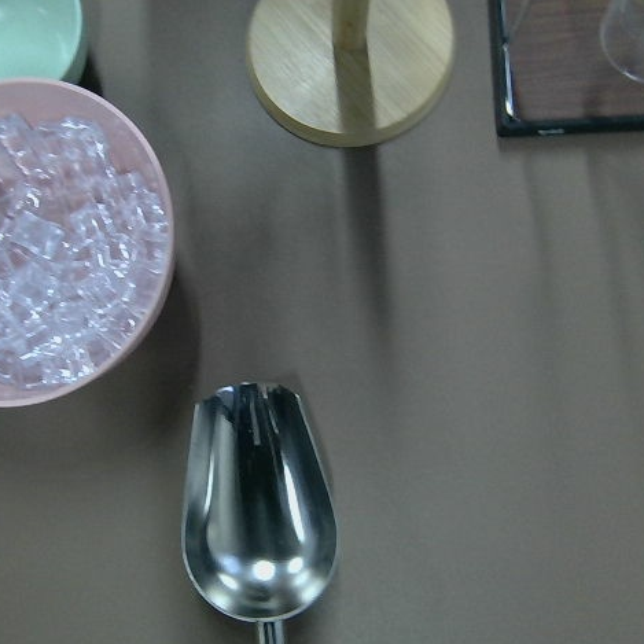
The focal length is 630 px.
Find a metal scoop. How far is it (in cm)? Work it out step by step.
Position in the image: (260, 527)
Edges: (183, 520), (334, 520)
Apparent size = 334 - 183 = 151 px
Actual size ≈ 9.6 cm
Distance = focal length × actual size / apparent size = 630 × 9.6 / 151 = 40.1 cm
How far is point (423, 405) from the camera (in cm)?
42.7
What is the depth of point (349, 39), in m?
0.45
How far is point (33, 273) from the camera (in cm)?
41.6
